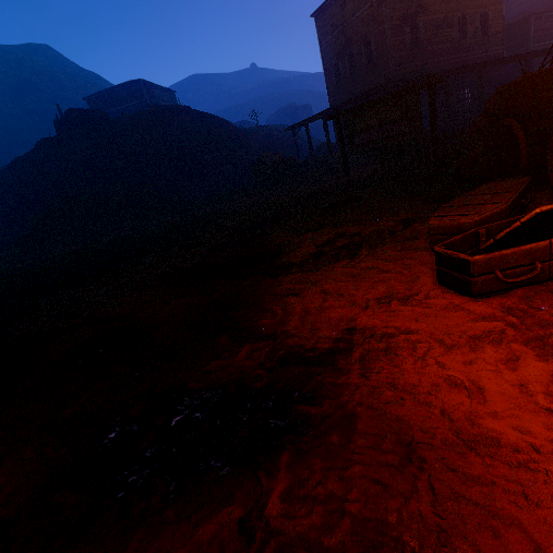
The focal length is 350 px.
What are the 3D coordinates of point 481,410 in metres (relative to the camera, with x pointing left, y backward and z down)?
(-1.04, -1.71, 0.68)

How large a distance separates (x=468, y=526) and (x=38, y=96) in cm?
8796

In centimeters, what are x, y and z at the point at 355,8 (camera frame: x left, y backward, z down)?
(-527, -2392, -1777)

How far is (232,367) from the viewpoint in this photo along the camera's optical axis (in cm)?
274

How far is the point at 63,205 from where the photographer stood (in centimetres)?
2268

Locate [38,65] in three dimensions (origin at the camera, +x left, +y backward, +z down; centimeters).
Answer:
(4808, -7369, -4250)

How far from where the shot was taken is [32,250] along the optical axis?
62.4ft

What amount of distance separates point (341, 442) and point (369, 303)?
1.63 metres

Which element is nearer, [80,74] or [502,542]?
[502,542]

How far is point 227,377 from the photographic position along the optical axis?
2595mm

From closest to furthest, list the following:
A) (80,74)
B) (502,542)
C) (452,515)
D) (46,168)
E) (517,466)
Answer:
(502,542) → (452,515) → (517,466) → (46,168) → (80,74)

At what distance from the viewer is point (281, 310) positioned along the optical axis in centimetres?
355

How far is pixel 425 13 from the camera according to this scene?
895 inches

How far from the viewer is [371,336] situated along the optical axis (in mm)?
2639

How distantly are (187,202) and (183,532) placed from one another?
23.5m

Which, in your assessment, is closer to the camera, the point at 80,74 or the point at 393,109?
the point at 393,109

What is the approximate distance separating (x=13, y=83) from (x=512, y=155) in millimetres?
88787

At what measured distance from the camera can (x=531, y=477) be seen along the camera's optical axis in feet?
4.41

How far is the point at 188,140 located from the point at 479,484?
32477mm

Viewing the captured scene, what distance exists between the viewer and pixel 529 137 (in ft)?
18.3

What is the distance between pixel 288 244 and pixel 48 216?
21.4 meters

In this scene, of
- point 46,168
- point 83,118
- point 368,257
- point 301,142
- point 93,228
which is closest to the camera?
point 368,257

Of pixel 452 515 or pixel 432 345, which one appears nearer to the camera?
pixel 452 515
